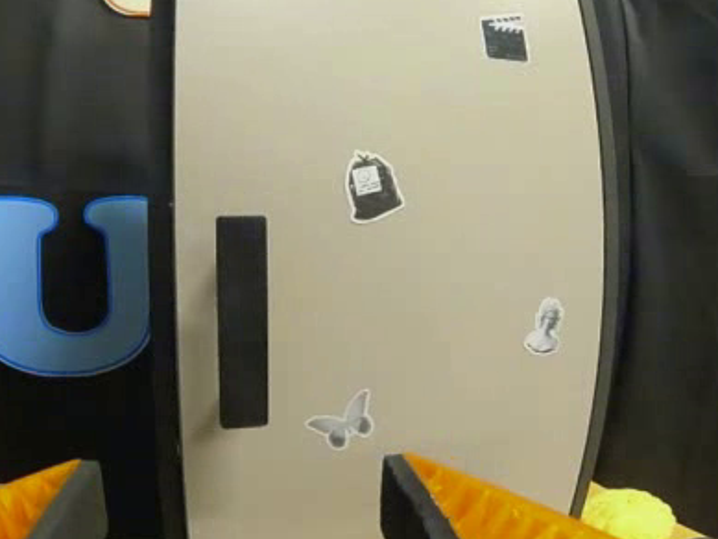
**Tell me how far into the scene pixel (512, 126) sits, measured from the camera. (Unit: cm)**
Around 43.6 centimeters.

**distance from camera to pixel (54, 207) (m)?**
Around 0.748 meters.

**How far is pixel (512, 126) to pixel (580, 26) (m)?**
Around 0.143 meters.

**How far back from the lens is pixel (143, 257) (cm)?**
Around 79.6 centimeters.

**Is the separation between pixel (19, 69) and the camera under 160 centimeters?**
Yes.

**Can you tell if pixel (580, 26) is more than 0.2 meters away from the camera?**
Yes.

